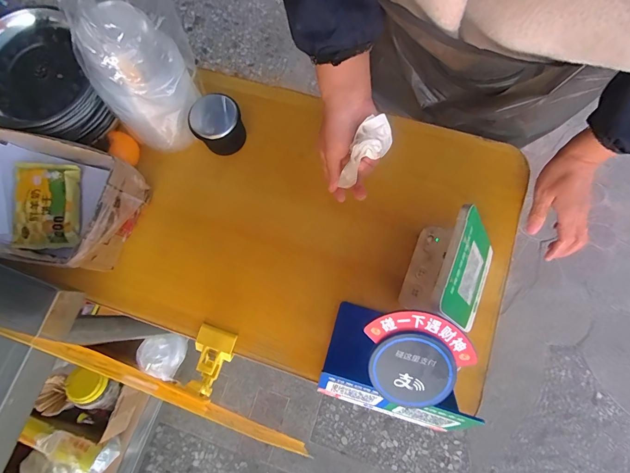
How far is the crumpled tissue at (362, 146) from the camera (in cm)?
39.9
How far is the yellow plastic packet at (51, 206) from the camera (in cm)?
47.8
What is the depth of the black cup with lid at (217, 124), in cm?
50.7
